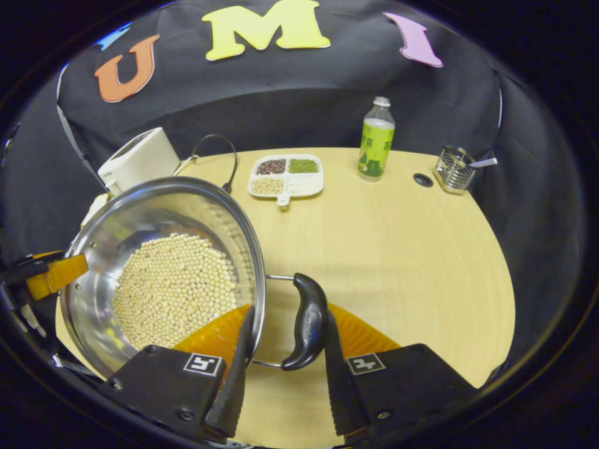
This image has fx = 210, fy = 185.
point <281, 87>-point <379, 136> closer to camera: Point <379, 136>
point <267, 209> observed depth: 39cm
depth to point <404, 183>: 42cm
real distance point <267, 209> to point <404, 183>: 32cm
